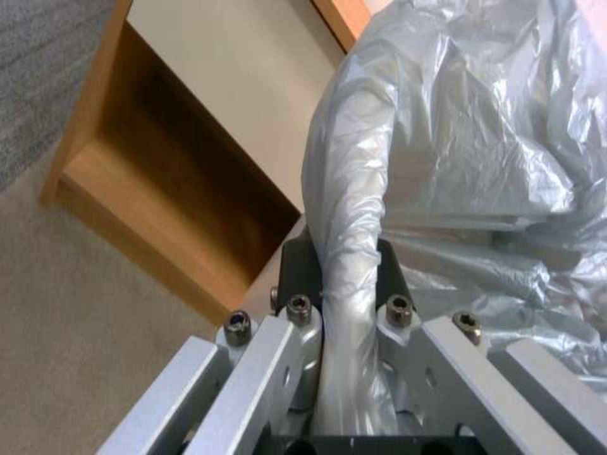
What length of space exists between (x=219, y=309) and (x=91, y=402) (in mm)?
200

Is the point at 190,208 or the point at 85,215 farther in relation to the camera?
the point at 190,208

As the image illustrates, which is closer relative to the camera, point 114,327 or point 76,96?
point 114,327

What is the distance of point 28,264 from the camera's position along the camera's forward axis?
40.1cm

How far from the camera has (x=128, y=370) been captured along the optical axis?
437mm

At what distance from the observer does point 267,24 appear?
11.85 inches

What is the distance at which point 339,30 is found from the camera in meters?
0.28

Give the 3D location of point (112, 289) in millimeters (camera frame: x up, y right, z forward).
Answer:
(-70, -291, 466)

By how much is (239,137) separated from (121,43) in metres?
0.15

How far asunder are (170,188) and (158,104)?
152 mm

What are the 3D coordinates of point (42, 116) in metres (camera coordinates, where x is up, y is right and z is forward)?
(0.135, -0.423, 0.493)

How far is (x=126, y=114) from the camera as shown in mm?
529

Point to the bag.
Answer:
(456,138)

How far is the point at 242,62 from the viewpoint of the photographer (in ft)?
1.06

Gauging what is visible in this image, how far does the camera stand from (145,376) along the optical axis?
1.470ft

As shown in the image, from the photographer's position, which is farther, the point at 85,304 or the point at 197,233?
the point at 197,233

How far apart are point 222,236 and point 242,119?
27.2cm

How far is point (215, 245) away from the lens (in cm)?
56.8
